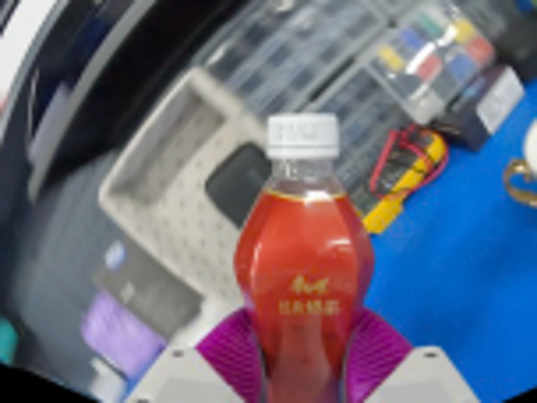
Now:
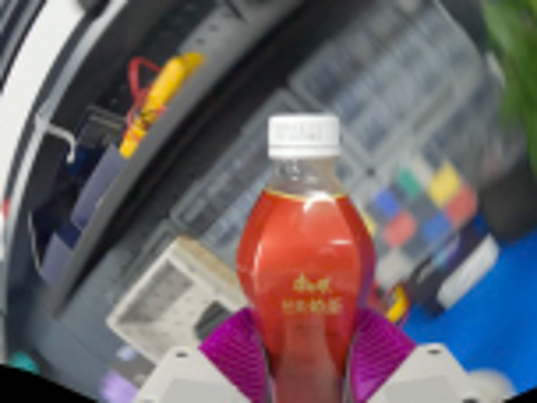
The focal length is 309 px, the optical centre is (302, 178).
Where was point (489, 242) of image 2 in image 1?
[513, 75]
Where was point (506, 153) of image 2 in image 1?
[509, 32]
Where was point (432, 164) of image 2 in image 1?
[447, 14]
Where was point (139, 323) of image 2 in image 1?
[136, 202]
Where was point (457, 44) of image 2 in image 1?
out of view
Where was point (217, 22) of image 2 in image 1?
out of view
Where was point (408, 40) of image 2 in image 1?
out of view
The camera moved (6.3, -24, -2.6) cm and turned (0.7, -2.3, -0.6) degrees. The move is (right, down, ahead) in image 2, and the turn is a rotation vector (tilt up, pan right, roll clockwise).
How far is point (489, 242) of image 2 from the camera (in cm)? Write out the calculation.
Match in image 1: (513, 75)
Lens distortion: too large to triangulate
Depth by eye ≈ 37.2 cm
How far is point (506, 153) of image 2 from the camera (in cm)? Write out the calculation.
Match in image 1: (509, 32)
Lens distortion: too large to triangulate
Depth by eye ≈ 47.6 cm
